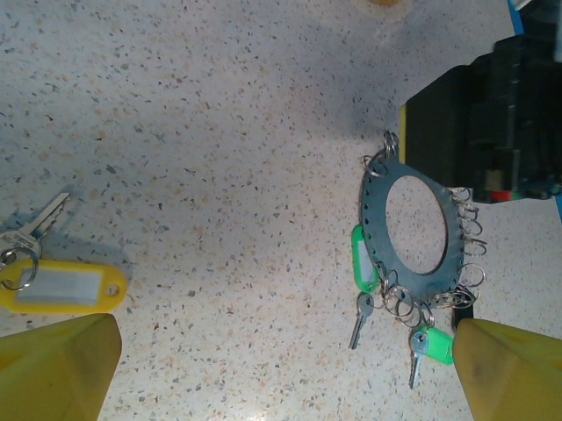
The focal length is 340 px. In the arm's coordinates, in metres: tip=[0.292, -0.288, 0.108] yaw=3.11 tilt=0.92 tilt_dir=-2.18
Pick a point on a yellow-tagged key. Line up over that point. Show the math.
Yellow-tagged key: pixel (62, 288)
Going straight down, the gripper lands at: (173, 318)
Gap right in the picture ≈ -0.050 m
Gap up in the picture ≈ 0.013 m
Picture right, in the arm's axes = (cos(yaw), sin(yaw)) = (cos(3.11), sin(3.11)) = (-1.000, 0.032)
Picture up, in the arm's axes = (-sin(yaw), cos(yaw)) = (-0.032, -1.000)
Move = gap right × picture right + gap up × picture up = -0.050 × (-1.000, 0.032) + 0.013 × (-0.032, -1.000) = (0.050, -0.015) m
New position = tip + move = (0.292, -0.288) + (0.050, -0.015) = (0.342, -0.303) m
Distance to move = √(0.050² + (-0.015)²) = 0.052 m
Lined up before the move (within 0.02 m)? 0.052 ≥ 0.02, so no
